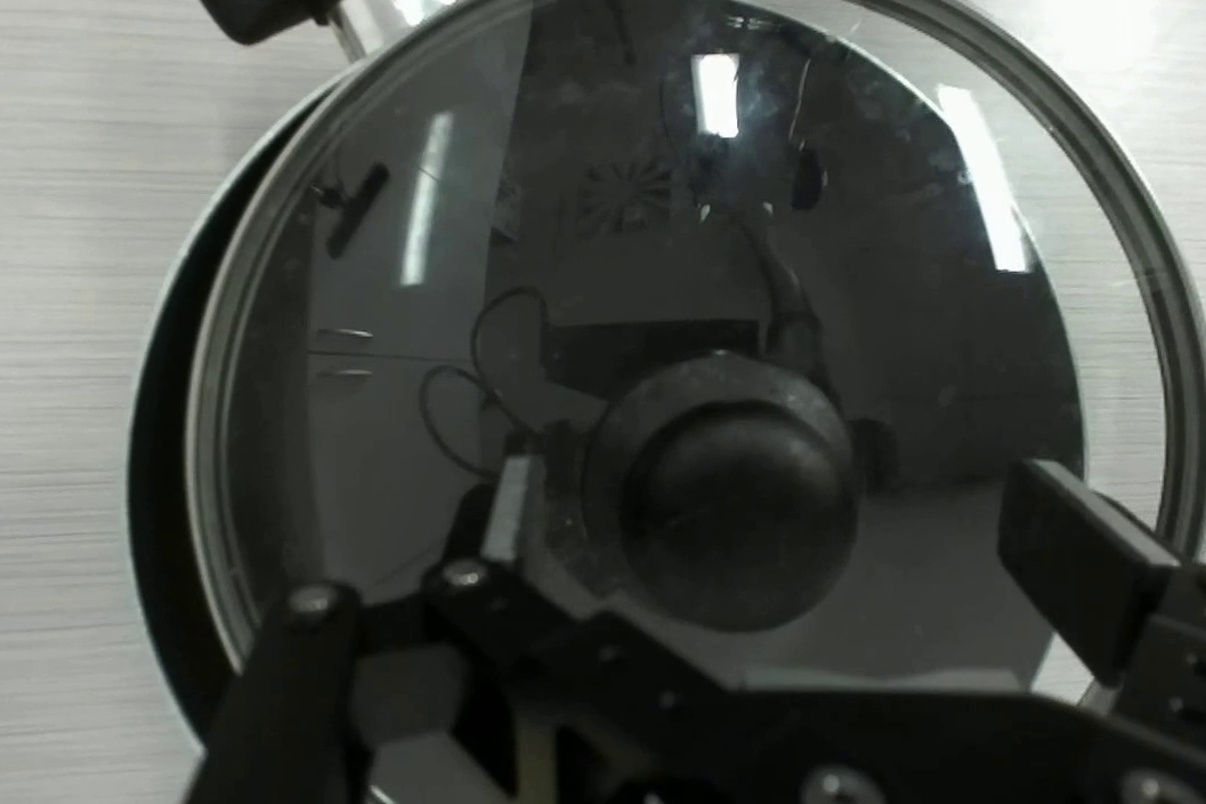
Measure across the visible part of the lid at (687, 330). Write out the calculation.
True size: about 23.1 cm
Opposite edges: (206, 323), (1202, 339)
Apparent size = sqrt((1202 - 206)^2 + (339 - 323)^2) = 996 px
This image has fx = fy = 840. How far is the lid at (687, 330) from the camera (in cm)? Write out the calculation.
Distance from the camera = focal length * true size / apparent size = 840 * 23.1 / 996 = 19.5 cm
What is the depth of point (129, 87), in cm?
28.1
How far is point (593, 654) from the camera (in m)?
0.093
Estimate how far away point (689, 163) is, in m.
0.195
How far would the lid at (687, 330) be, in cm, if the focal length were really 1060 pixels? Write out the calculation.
Distance from the camera = focal length * true size / apparent size = 1060 * 23.1 / 996 = 24.6 cm
